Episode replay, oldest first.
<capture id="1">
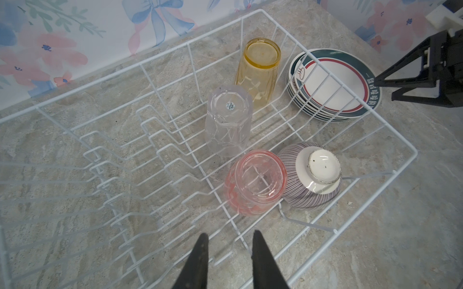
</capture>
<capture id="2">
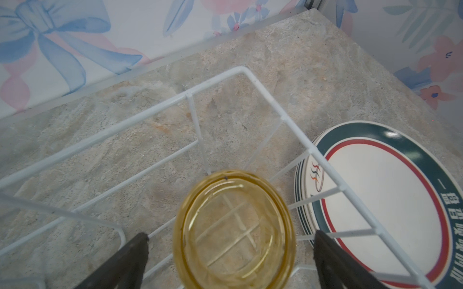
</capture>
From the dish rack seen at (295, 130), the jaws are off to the left as seen in the photo.
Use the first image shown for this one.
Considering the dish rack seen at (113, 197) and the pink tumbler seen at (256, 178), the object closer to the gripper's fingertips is the pink tumbler.
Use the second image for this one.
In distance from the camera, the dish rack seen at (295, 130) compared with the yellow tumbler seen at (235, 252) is closer.
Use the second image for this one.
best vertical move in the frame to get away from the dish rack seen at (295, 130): down
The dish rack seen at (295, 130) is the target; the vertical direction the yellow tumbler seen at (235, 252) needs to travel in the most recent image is up.
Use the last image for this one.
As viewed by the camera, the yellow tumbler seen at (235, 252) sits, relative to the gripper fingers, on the right.
